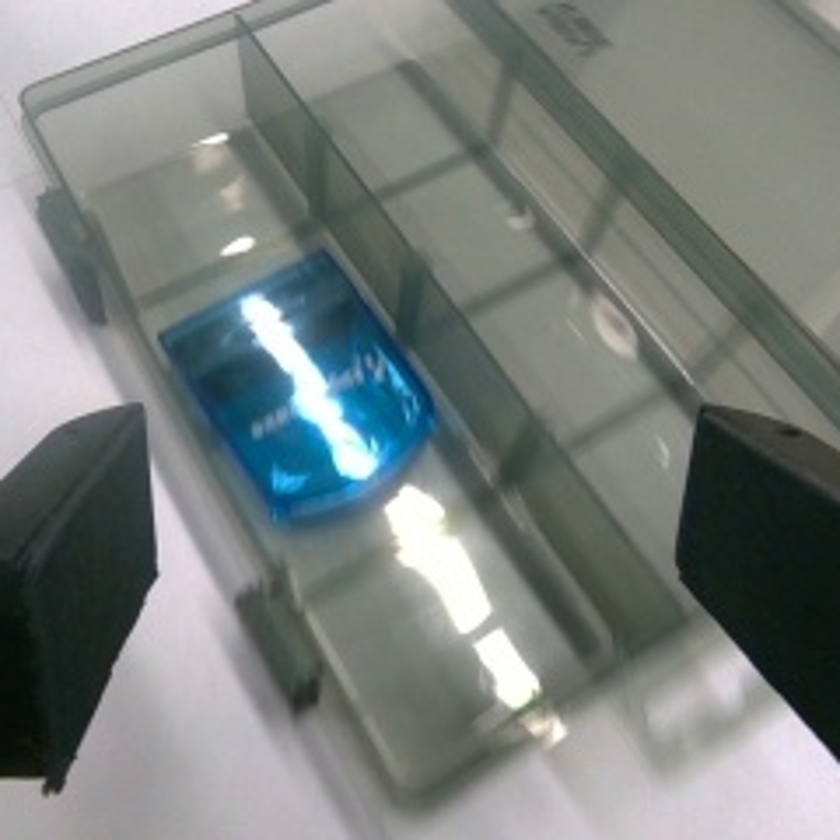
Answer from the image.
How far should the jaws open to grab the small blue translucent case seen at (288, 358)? 51 mm
